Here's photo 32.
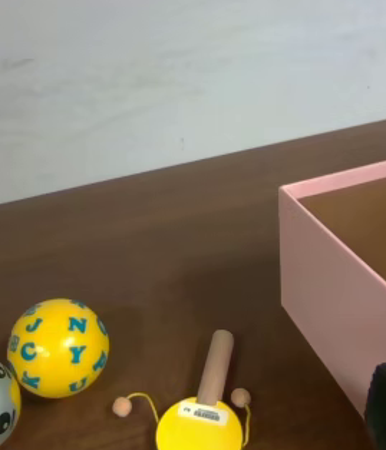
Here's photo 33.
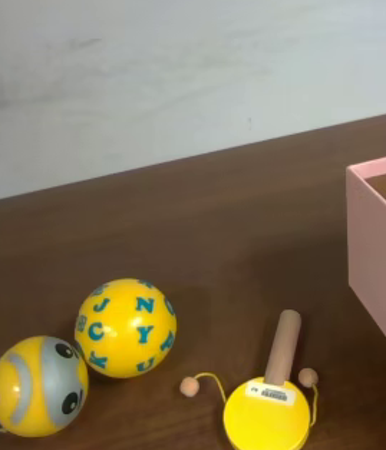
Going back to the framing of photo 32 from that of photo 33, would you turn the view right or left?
right
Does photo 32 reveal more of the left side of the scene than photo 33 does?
no
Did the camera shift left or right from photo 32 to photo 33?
left
